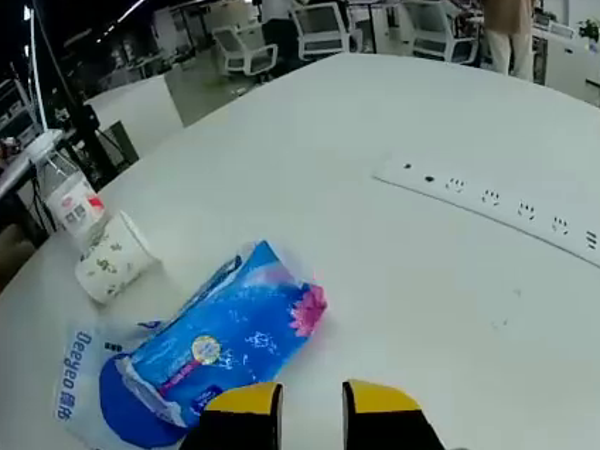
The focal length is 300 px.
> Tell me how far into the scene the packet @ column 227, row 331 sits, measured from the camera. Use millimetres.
182 millimetres
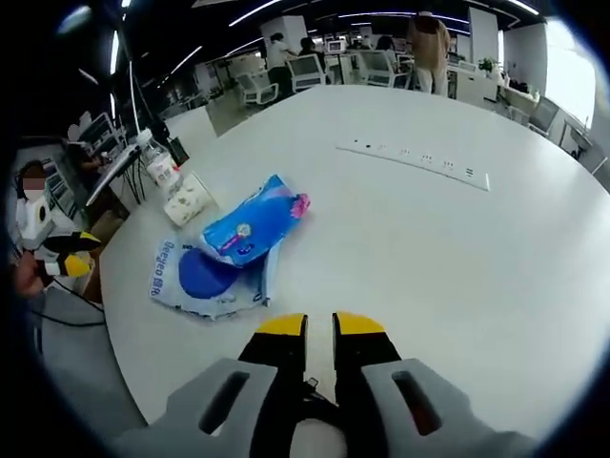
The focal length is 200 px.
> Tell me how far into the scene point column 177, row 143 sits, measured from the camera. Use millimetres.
1480 millimetres
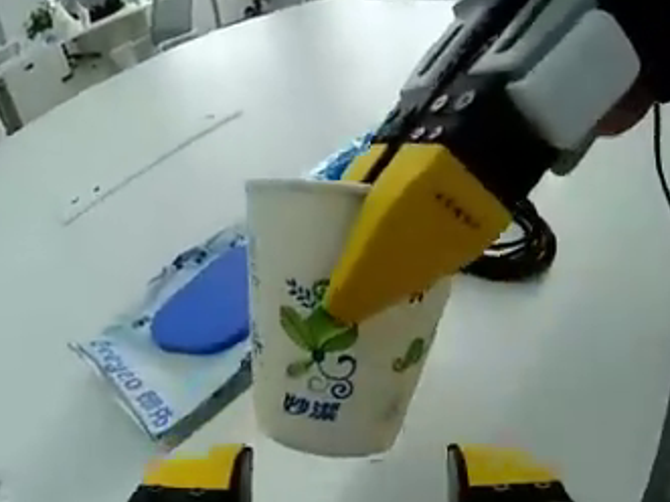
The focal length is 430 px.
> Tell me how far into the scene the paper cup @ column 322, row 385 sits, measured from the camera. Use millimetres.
115 millimetres
